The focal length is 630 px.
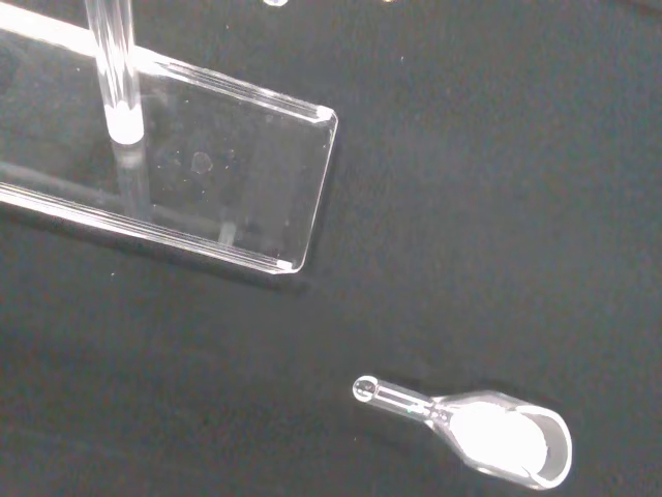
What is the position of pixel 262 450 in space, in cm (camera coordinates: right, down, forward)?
(-3.1, 8.8, 27.8)

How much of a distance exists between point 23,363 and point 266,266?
11.2 centimetres

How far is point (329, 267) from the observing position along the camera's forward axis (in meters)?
0.32

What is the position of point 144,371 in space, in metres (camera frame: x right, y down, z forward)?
(-0.083, 0.053, 0.278)

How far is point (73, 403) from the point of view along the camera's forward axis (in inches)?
10.53

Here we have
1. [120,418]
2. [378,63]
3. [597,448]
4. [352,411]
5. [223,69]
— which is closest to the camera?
[120,418]

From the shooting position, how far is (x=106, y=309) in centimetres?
28.4

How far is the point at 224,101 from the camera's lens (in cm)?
33.3

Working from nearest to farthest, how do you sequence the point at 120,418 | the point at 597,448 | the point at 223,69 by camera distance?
the point at 120,418, the point at 597,448, the point at 223,69

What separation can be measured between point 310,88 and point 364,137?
0.04m

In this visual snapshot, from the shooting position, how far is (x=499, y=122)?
0.37m

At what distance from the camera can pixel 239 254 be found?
306mm

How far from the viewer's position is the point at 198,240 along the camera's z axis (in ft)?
1.00

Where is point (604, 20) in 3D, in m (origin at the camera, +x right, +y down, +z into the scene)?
(0.179, -0.152, 0.422)

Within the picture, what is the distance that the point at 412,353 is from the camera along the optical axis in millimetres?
311

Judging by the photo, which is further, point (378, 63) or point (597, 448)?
point (378, 63)

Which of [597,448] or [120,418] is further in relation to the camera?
[597,448]

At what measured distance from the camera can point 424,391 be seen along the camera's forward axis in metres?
0.30

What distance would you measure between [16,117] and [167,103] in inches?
2.77

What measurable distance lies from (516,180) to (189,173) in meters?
0.18

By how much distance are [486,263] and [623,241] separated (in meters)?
0.09

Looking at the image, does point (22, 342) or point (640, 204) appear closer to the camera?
point (22, 342)

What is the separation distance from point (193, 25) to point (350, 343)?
0.630ft
